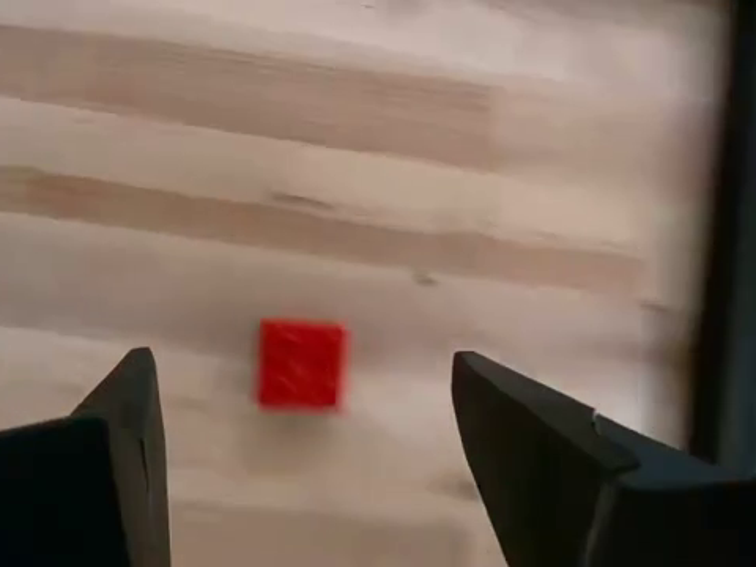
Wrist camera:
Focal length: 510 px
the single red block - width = 3.2 cm
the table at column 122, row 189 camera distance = 20.3 cm
